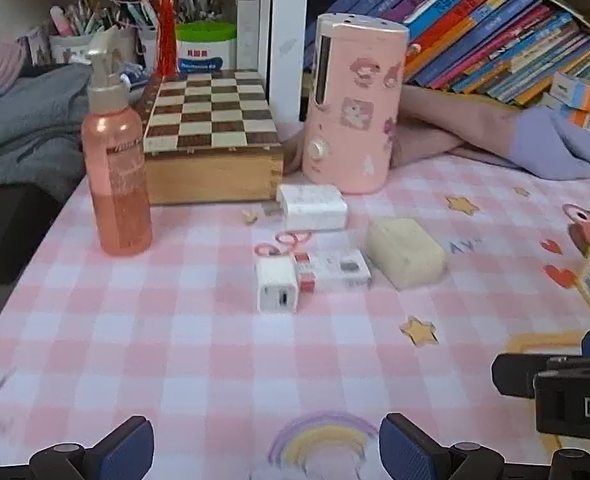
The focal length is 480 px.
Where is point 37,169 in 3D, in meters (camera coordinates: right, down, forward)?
(-0.238, -0.073, 0.401)

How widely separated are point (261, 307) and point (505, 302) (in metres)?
0.193

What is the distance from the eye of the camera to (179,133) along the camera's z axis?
0.437m

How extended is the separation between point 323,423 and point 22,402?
0.179 meters

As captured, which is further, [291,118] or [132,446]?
[291,118]

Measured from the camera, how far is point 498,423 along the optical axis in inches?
10.16

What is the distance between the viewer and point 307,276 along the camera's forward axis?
0.333 meters

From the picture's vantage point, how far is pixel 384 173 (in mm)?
467

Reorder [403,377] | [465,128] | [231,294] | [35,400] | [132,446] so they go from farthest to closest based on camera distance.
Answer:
1. [465,128]
2. [231,294]
3. [403,377]
4. [35,400]
5. [132,446]

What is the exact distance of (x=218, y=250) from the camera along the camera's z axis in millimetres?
372

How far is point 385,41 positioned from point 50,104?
32.7 centimetres

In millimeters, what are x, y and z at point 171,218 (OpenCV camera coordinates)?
(-106, -20, 405)

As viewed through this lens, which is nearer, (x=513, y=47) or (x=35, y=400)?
(x=35, y=400)

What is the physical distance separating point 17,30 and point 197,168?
48.2cm

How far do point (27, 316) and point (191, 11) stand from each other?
586mm

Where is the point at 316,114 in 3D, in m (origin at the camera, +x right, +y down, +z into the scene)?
(0.021, -0.117, 0.434)

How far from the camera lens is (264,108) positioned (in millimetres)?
503

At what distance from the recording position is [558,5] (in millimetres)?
588

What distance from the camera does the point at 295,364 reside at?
285 mm

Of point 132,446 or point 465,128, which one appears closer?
point 132,446

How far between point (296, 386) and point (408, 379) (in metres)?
0.071

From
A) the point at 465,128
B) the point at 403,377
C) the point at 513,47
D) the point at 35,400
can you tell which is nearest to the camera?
the point at 35,400

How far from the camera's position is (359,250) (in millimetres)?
361
